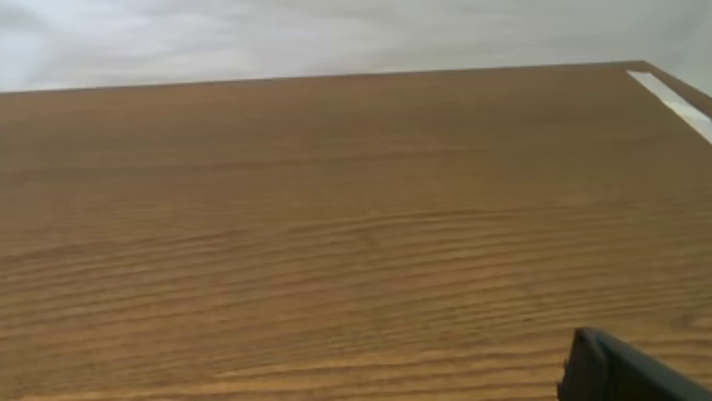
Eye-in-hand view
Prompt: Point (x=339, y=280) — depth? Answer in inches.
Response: 15.0 in

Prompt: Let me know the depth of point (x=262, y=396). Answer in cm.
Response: 30.3 cm

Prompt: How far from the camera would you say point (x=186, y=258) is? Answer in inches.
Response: 15.0 in

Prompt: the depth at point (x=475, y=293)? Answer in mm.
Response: 386 mm

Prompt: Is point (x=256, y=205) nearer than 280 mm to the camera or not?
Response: No

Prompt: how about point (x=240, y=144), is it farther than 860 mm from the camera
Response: No

